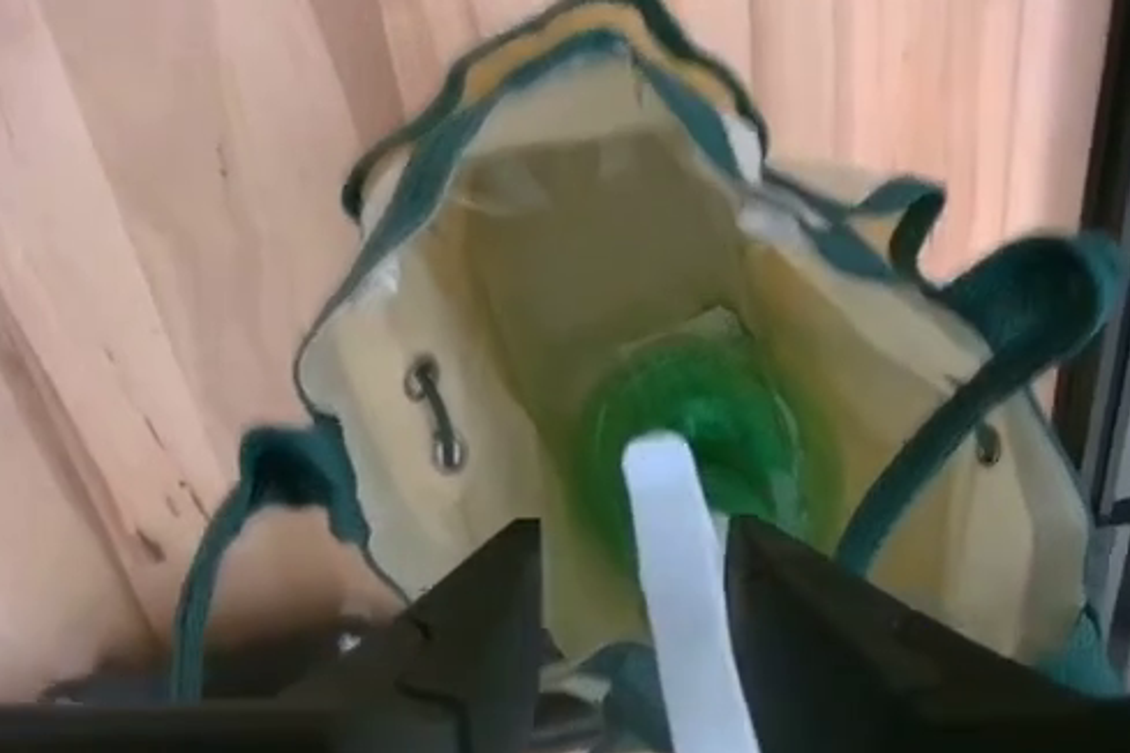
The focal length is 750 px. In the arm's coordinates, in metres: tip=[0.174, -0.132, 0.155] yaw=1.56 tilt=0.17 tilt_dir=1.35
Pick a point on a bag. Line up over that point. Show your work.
Bag: at (622, 280)
Going straight down, the gripper lands at: (520, 292)
Gap right in the image ≈ 0.037 m
Gap up in the image ≈ 0.003 m
Image right, in the arm's axes = (cos(yaw), sin(yaw)) = (cos(1.56), sin(1.56)) = (0.011, 1.000)
Image up, in the arm's axes = (-sin(yaw), cos(yaw)) = (-1.000, 0.011)
Move = gap right × image right + gap up × image up = 0.037 × (0.011, 1.000) + 0.003 × (-1.000, 0.011) = (-0.003, 0.037) m
Target = tip + move = (0.174, -0.132) + (-0.003, 0.037) = (0.171, -0.095) m
Length of the move = √((-0.003)² + 0.037²) = 0.037 m
Lined up to begin with (within 0.02 m)? 0.037 ≥ 0.02, so no
